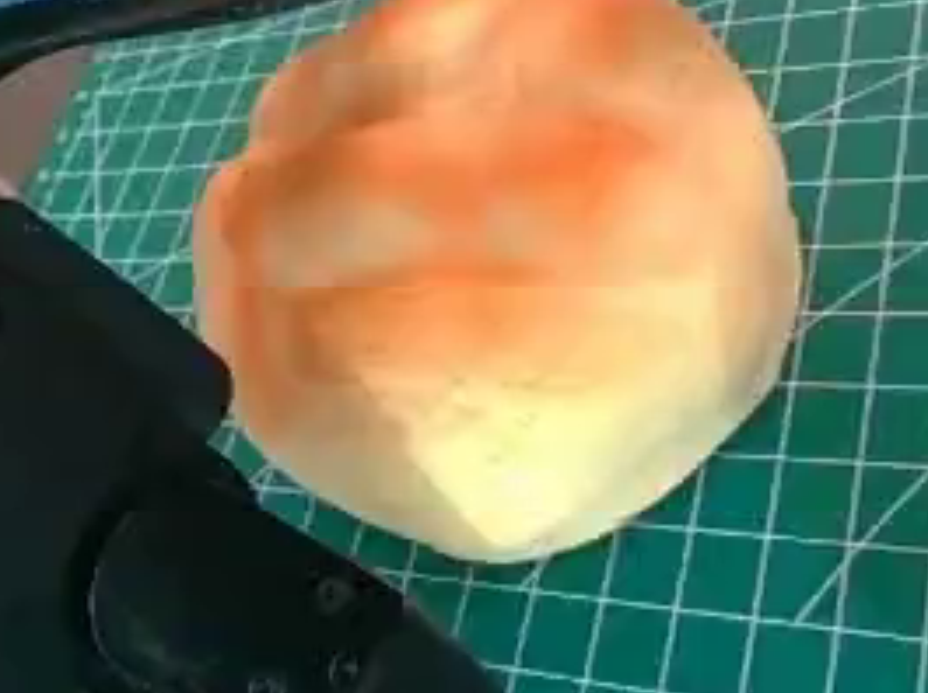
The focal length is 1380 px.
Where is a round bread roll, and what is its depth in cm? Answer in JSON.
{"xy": [495, 246], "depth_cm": 14.6}
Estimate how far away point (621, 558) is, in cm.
16.7
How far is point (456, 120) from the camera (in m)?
0.154
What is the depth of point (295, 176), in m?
0.157
